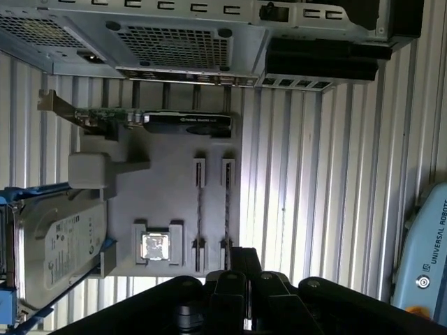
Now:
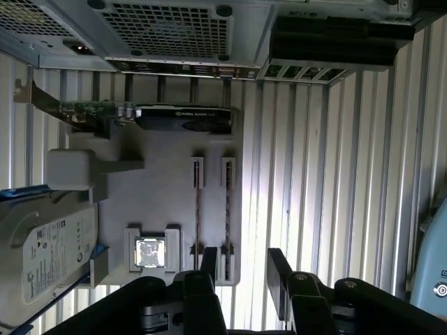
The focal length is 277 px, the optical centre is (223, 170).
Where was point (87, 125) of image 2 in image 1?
[98, 129]
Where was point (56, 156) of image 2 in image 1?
[77, 159]
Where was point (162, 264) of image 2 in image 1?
[166, 257]
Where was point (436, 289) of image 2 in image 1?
[418, 281]
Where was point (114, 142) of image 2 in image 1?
[122, 143]
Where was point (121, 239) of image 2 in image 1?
[129, 234]
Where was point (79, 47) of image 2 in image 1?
[91, 57]
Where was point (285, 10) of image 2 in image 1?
[278, 34]
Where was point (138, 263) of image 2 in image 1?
[144, 256]
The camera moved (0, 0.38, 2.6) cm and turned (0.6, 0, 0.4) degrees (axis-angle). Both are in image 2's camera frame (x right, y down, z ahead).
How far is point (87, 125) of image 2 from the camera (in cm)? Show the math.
Match in image 1: (98, 129)
Lens distortion: small
Without the rotation = (98, 129) rotated by (-0.6, 0, -0.4) degrees = (98, 133)
Shift in x = 98 - 87 = 11 px
Pixels from centre = 98 - 223 = -125 px
Depth = (focal length * move right - pixels from centre * move ahead) / shift = (277 * 0 - (-125) * 2.6) / 11 = (0 - (-325)) / 11 = 325 / 11 = 29.5 cm
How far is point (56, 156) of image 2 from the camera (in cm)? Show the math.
Match in image 1: (77, 159)
Lens distortion: small
Without the rotation = (77, 159) rotated by (-0.6, 0, -0.4) degrees = (77, 163)
Shift in x = 77 - 56 = 21 px
Pixels from centre = 77 - 223 = -146 px
Depth = (focal length * move right - pixels from centre * move ahead) / shift = (277 * 0 - (-146) * 2.6) / 21 = (0 - (-379.6)) / 21 = 379.6 / 21 = 18.1 cm
